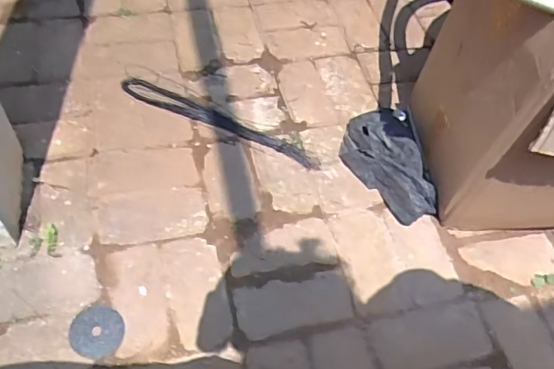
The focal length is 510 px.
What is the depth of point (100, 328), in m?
0.840
